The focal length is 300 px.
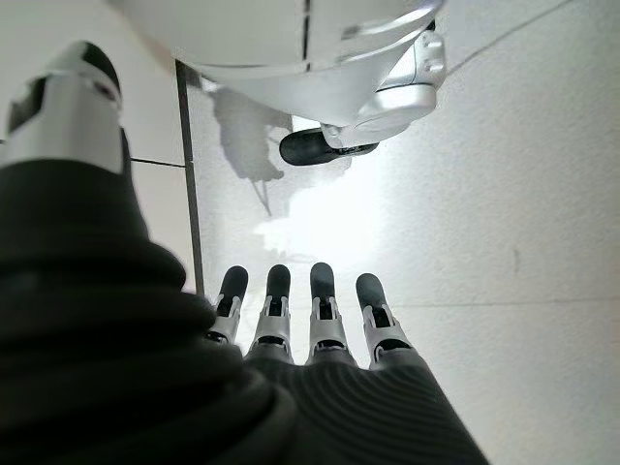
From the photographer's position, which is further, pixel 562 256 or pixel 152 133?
pixel 562 256

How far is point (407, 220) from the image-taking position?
597 millimetres

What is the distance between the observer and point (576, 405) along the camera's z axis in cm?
62.9

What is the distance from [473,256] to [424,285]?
0.11m

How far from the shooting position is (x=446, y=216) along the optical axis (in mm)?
596

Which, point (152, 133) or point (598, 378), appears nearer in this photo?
point (152, 133)

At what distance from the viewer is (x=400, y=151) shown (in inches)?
22.99

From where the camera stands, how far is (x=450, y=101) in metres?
0.57

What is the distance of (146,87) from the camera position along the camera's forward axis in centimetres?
38.9

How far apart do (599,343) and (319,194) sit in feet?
2.05

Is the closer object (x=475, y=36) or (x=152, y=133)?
(x=152, y=133)

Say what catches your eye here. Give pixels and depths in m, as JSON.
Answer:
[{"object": "pale floor", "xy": [523, 242], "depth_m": 0.598}]

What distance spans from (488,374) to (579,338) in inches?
7.44

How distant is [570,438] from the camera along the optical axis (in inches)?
25.02

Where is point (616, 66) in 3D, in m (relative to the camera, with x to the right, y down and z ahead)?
(0.593, -0.268, 0.564)

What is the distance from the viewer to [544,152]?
1.905ft

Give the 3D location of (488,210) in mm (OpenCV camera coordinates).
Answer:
(380, -7, 593)

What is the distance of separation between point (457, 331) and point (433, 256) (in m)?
0.16
